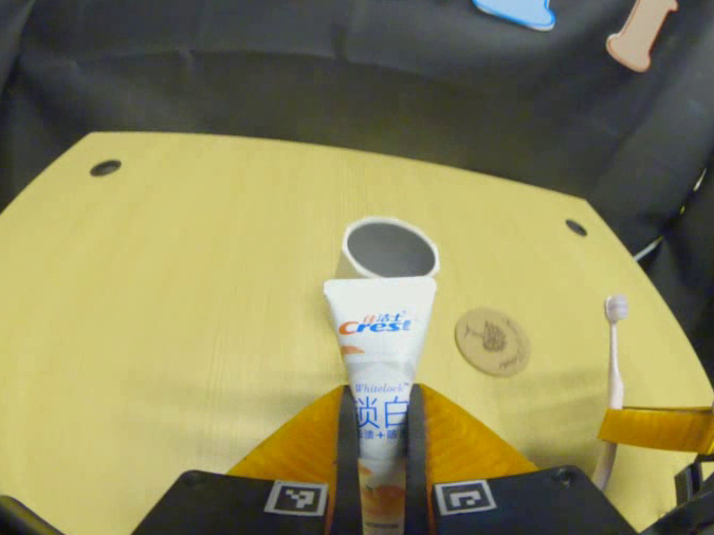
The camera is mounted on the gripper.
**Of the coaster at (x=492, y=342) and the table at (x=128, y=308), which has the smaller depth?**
the table

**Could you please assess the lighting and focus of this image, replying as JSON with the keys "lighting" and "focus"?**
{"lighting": "bright on the tabletop, with a dark background", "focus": "slightly soft, but the main objects are recognisable"}

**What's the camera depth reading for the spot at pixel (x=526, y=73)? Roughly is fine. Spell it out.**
forty-seven centimetres

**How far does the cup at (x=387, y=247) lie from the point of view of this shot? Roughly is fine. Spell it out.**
thirty-five centimetres

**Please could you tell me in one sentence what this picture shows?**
It shows a gripper with orange fingers grasping a toothpaste tube over a pale wooden table, with a cup and a coaster nearby, a toothbrush on the right and dark fabric behind.

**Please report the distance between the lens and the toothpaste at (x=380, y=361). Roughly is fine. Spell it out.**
thirteen centimetres

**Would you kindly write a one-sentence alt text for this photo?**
A gripper holds a tube of Crest toothpaste above a light wooden table with a white cup, a round coaster and a toothbrush.

